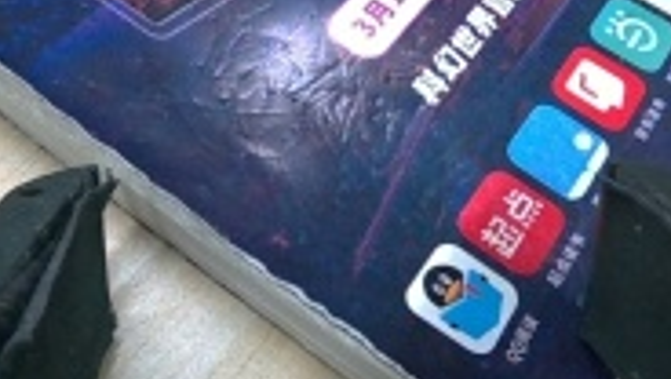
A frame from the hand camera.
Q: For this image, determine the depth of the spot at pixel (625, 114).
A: Looks like 123 mm.
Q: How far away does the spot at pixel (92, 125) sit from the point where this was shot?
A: Maybe 107 mm.
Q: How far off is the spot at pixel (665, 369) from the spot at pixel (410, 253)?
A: Roughly 36 mm.
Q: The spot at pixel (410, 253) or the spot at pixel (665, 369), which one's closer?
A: The spot at pixel (665, 369).
